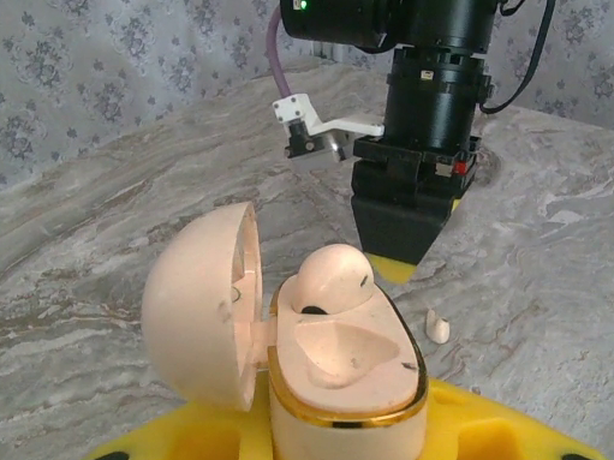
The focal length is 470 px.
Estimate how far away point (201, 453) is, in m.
0.071
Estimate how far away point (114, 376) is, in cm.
31.8
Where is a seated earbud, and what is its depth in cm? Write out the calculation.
Location: (334, 281)
Edges: (296, 279), (373, 279)
Span in the image = 373 - 296 = 77 px
Real span: about 1.3 cm
Depth = focal length * real span / span in the image = 470 * 1.3 / 77 = 7.9 cm
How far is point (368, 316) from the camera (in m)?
0.075
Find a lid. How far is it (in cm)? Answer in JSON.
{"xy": [201, 311], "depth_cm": 6.7}
